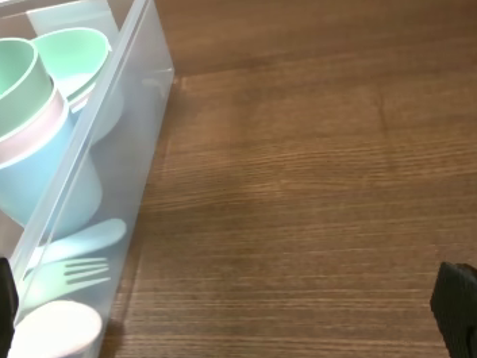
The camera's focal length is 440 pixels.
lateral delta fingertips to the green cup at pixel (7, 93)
left 4.6 inches
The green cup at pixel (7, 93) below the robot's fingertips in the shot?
no
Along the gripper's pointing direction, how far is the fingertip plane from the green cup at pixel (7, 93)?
about 5.3 inches
